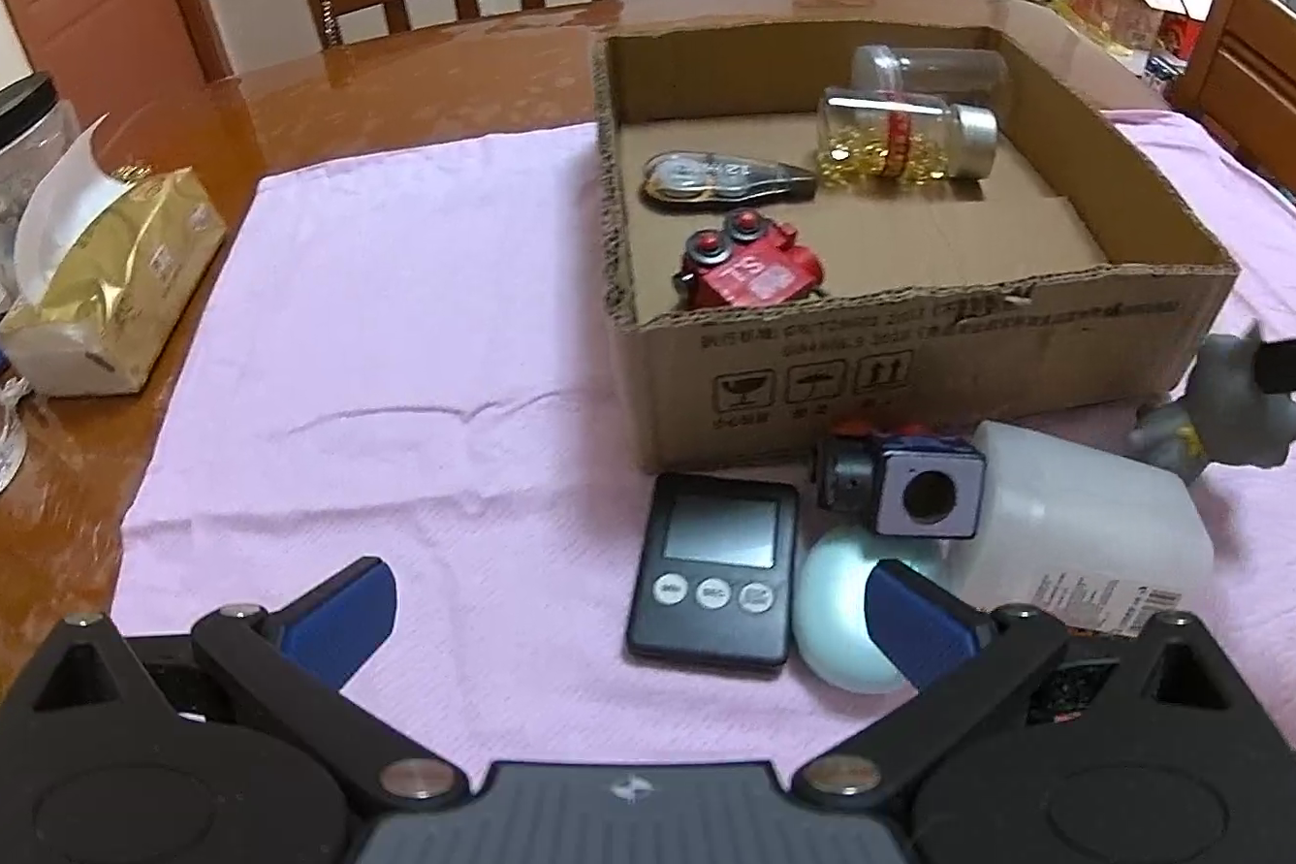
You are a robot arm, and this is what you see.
Of the white bottle @ (1093, 536) and the pink cloth @ (398, 378), the lower depth value goes to the white bottle.
The black timer @ (711, 592) measures 2.0 inches across.
The black timer @ (711, 592) appears at a camera distance of 8.9 inches.
